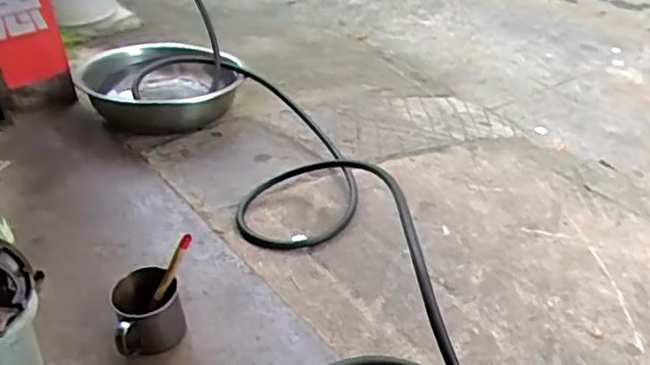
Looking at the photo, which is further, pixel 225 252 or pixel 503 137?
pixel 503 137

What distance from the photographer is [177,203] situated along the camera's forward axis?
3.687 feet

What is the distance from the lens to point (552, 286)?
102.8 centimetres

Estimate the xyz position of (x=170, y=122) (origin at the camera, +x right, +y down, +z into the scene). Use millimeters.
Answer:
(-320, -125, 1318)

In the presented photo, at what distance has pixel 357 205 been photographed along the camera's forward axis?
1145 mm

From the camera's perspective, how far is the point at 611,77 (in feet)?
6.725

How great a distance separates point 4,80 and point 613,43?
1.905 meters

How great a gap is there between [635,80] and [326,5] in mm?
1155

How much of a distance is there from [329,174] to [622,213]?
0.618 metres

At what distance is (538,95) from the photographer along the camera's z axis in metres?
1.919

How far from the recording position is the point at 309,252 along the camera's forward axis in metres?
1.041

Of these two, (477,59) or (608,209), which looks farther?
(477,59)

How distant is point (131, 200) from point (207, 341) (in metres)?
0.366

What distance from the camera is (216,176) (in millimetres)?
1207

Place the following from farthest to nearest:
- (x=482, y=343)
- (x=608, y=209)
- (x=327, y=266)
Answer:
(x=608, y=209) → (x=327, y=266) → (x=482, y=343)

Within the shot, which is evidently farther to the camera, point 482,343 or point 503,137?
point 503,137

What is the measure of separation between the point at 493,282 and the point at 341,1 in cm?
174.1

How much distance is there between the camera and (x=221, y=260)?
101.1cm

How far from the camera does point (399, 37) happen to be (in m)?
2.286

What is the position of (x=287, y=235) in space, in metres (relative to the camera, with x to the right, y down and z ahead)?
(-0.063, 0.091, 1.085)

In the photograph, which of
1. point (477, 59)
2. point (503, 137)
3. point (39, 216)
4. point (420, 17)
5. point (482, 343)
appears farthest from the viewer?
point (420, 17)

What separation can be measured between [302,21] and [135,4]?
85.9 cm

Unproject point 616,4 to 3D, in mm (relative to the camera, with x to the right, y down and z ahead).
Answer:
(1121, -684, 2444)
